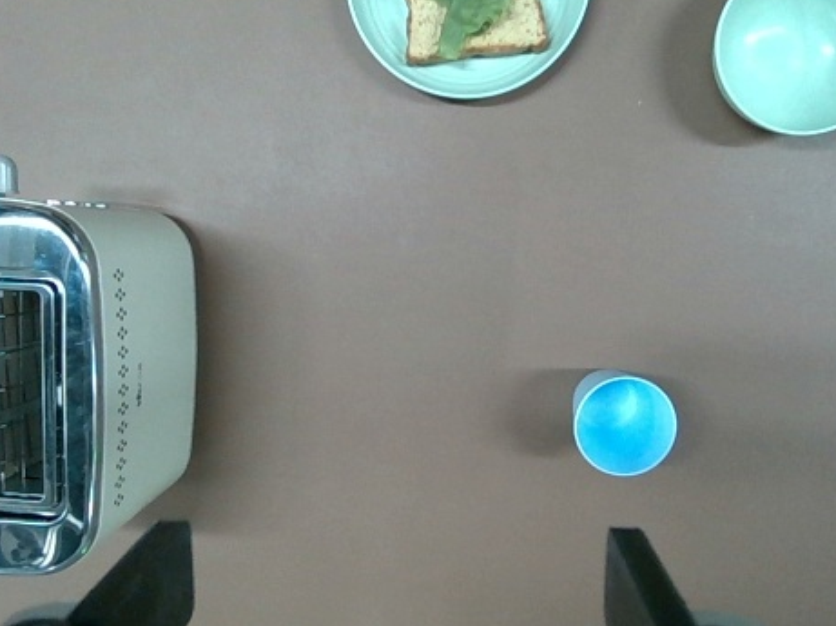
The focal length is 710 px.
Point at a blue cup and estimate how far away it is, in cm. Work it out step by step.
Pixel: (622, 414)
Edges: (573, 423), (675, 423)
Span in the image = 675 − 573 = 102 px
Real span ≈ 8.0 cm
Distance from the camera = focal length × real span / span in the image = 710 × 8.0 / 102 = 55.7 cm
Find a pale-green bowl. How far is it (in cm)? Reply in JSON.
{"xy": [807, 29], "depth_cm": 56.4}
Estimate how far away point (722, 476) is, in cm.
61.7
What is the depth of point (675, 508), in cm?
62.2
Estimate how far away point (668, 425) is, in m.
0.54
